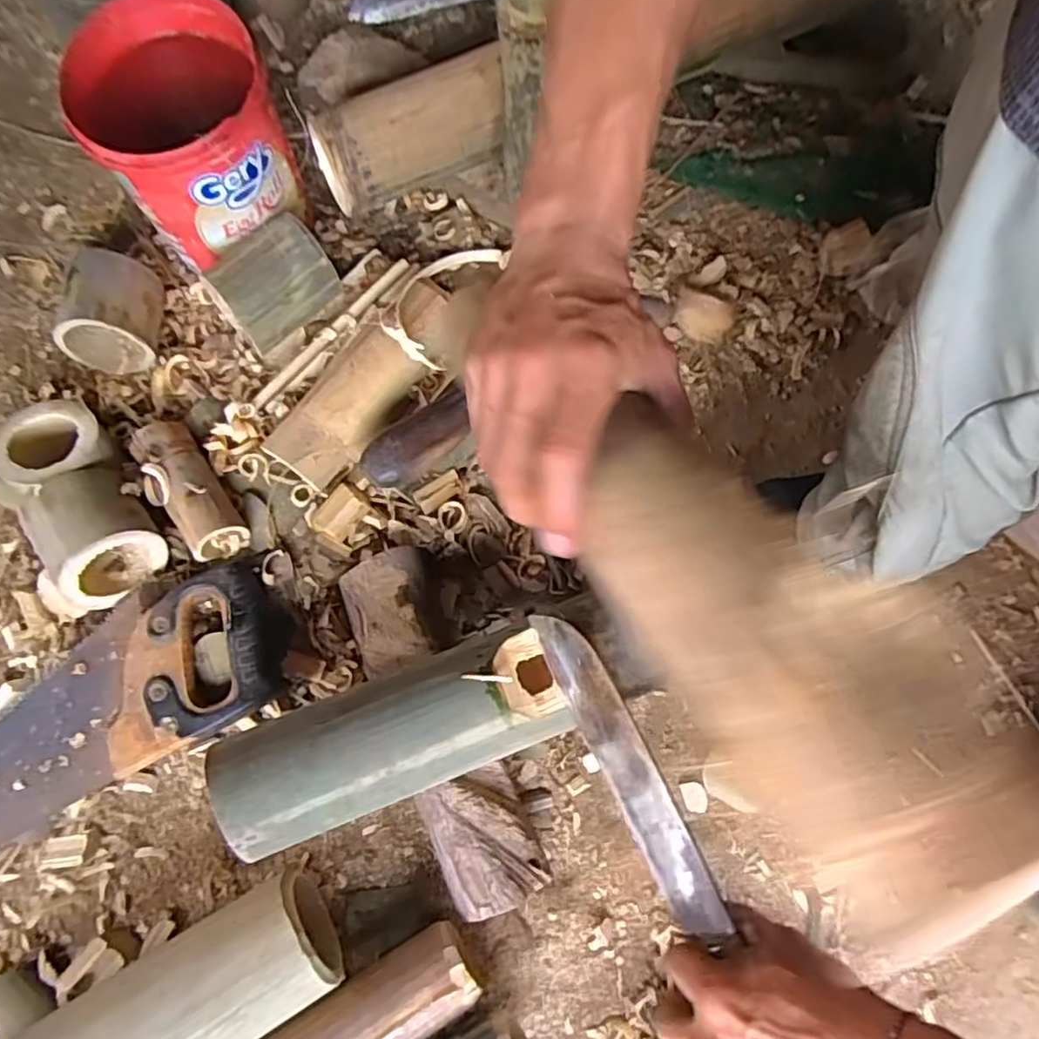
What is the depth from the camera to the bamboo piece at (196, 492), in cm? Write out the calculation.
Opposite edges: (144, 425), (228, 558)
Real size across the view ~ 12.3 cm
Apparent size = sqrt((228 - 144)**2 + (558 - 425)**2) = 157 px
Focal length ~ 670 px
Distance from the camera = focal length * real size / apparent size = 670 * 12.3 / 157 = 52.5 cm
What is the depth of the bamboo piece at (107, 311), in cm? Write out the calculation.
Opposite edges: (127, 255), (95, 371)
Real size across the view ~ 10.0 cm
Apparent size = sqrt((127 - 95)**2 + (371 - 255)**2) = 120 px
Distance from the camera = focal length * real size / apparent size = 670 * 10.0 / 120 = 55.8 cm
